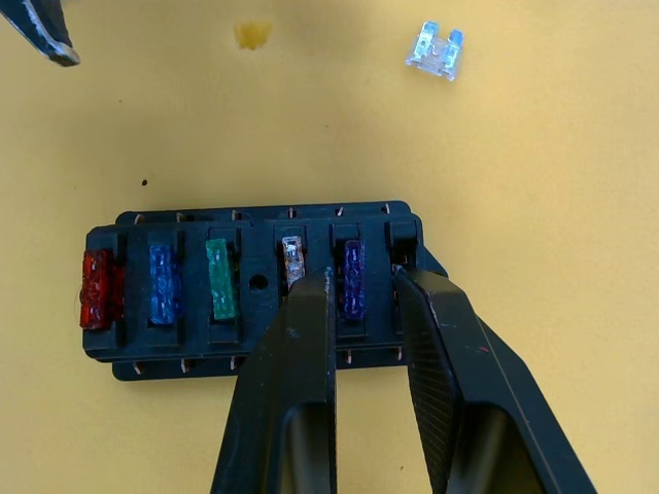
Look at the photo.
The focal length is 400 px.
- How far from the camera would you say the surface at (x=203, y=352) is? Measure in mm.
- 107 mm
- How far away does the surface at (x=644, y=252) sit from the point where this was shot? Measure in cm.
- 13.8 cm
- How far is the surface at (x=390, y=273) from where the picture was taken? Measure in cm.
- 11.1 cm
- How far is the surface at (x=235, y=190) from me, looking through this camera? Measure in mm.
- 136 mm
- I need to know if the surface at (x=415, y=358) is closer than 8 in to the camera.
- Yes
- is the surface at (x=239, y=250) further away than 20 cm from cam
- No
